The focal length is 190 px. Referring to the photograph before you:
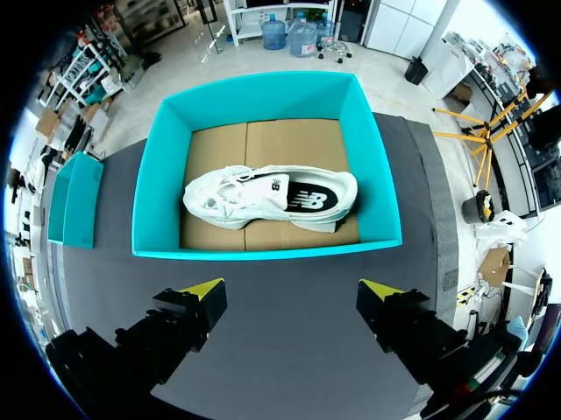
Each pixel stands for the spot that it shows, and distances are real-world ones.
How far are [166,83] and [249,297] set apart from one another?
2606 millimetres

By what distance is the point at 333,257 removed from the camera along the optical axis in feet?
1.074

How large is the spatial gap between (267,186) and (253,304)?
0.719ft

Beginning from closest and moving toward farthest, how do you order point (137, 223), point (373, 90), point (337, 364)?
point (137, 223)
point (337, 364)
point (373, 90)

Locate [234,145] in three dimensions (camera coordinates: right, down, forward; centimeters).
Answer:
(-12.5, -15.0, 36.2)

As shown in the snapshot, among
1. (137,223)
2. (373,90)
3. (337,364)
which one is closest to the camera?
(137,223)

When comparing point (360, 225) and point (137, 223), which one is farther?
point (360, 225)

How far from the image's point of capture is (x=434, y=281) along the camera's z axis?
0.315 metres

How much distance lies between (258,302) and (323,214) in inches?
8.04

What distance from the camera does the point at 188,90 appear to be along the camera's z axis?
0.244 meters

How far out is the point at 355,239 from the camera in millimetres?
324

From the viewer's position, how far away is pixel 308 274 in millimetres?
322

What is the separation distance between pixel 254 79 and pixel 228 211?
0.232 metres

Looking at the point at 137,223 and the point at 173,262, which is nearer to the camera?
the point at 137,223

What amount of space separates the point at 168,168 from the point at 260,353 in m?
0.412

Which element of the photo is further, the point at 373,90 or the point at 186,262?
the point at 373,90

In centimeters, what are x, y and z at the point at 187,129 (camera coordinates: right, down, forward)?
(-24.6, -20.3, 34.6)

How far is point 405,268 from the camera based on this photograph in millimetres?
322

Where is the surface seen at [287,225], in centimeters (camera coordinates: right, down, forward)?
(-0.8, 1.8, 33.2)

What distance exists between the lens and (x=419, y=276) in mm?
318

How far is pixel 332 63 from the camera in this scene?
4.689 feet

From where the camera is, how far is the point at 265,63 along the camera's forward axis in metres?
1.426

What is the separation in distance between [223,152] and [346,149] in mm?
261
